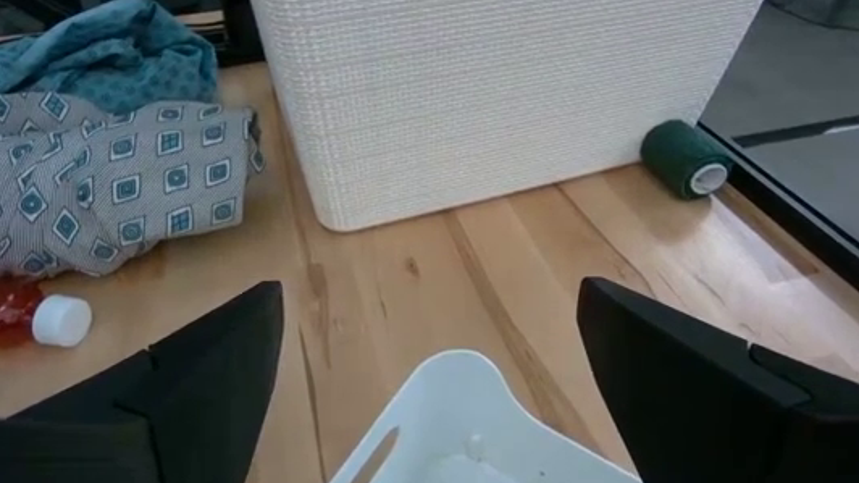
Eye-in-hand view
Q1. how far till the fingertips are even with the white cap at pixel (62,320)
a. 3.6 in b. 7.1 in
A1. b. 7.1 in

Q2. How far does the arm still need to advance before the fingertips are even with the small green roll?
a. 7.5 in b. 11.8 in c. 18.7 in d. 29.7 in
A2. b. 11.8 in

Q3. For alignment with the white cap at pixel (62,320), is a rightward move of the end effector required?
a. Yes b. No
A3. b. No

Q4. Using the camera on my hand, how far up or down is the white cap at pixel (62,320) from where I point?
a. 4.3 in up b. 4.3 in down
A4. b. 4.3 in down

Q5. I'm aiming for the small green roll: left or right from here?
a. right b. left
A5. a. right

